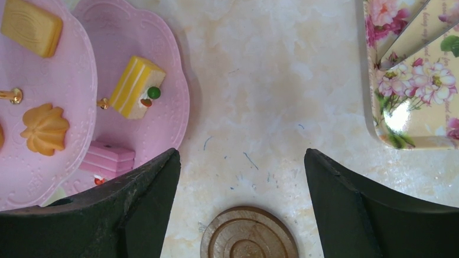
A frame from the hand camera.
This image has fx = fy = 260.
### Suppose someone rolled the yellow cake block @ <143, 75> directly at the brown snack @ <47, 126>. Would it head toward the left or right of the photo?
Left.

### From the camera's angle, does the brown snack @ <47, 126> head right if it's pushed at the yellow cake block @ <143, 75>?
Yes.

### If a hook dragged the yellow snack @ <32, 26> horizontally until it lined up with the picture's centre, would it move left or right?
Right.

